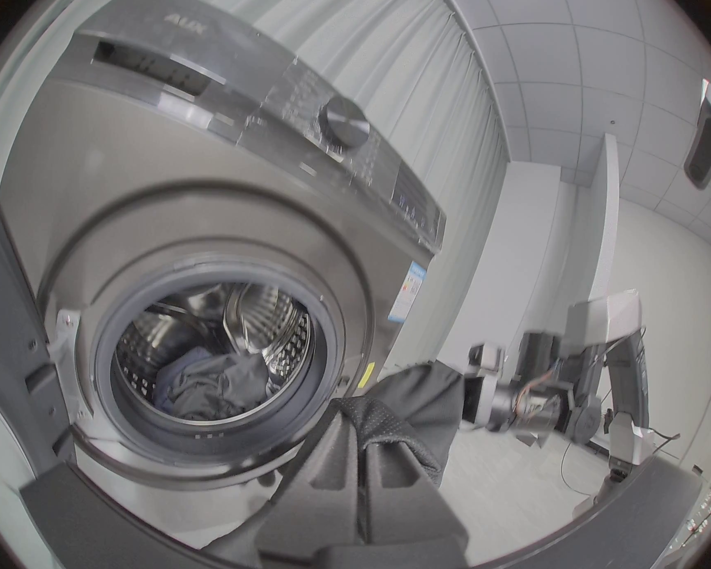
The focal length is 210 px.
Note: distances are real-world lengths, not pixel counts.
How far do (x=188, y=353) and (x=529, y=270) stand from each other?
9.110ft

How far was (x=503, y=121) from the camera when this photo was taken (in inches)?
68.97

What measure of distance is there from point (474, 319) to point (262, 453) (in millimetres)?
2437

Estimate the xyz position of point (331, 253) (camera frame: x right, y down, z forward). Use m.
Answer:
(-0.030, -0.039, 0.265)

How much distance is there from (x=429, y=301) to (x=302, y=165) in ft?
5.590

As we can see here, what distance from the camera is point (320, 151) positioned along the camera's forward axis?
7.73 inches

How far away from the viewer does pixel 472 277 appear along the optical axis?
2.285 metres

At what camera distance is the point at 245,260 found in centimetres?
19.9

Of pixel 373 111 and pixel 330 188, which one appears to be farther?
pixel 373 111

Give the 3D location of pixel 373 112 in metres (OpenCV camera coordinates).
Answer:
(0.082, -0.804, 0.836)

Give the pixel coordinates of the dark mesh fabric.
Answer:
(406,404)

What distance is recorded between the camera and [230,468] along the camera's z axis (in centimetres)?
24.8

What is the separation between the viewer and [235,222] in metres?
0.185

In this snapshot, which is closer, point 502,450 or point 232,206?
point 232,206

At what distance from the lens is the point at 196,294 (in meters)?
0.412

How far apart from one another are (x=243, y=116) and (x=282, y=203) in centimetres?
9.0

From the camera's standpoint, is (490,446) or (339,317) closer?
(339,317)

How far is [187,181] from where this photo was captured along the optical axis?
0.139 meters
